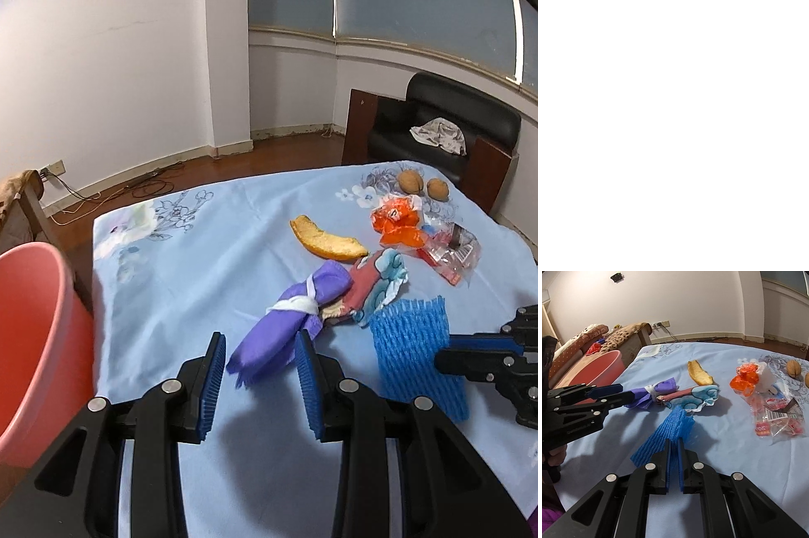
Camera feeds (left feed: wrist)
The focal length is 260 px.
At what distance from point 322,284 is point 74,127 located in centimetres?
164.4

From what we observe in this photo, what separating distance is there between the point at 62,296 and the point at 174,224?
0.450 feet

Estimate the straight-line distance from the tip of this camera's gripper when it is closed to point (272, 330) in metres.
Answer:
0.009

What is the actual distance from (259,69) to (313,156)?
81.0 centimetres

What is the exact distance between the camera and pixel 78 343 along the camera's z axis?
0.135 meters

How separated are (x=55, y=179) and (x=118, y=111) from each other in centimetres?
56.5

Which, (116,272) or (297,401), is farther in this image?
(116,272)

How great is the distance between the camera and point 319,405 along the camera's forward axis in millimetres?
73

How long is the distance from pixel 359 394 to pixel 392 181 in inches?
13.11

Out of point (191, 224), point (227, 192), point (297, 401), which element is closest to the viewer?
point (297, 401)

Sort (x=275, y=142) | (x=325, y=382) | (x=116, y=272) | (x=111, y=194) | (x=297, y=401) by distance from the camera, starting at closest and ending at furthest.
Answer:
(x=325, y=382) < (x=297, y=401) < (x=116, y=272) < (x=111, y=194) < (x=275, y=142)

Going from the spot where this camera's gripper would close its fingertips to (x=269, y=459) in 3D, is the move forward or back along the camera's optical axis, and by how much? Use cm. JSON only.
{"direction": "back", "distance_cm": 2.2}

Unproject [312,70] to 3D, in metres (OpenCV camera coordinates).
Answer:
(0.389, -1.684, 1.659)

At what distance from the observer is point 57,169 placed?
1049 millimetres

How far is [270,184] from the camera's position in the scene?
28.8 cm

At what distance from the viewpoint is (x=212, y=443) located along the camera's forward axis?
11.2 cm

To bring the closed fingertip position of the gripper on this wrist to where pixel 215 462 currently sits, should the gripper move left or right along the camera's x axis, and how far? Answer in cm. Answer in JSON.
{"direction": "left", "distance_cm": 2.2}

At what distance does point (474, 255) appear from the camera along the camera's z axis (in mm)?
188

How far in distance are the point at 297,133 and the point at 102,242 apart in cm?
223.2

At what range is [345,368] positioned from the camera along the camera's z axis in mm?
148

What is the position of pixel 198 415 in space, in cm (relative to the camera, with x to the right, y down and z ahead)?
(-2.1, 4.5, 6.7)

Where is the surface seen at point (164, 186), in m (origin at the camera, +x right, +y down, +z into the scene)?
(-0.593, -0.477, 1.321)

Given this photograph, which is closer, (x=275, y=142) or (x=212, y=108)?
(x=212, y=108)

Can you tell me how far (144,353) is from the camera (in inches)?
5.68

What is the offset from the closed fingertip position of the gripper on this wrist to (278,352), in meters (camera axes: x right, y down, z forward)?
(0.011, 0.009, 0.005)

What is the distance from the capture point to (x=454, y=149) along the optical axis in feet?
3.134

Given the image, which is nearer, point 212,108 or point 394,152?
point 394,152
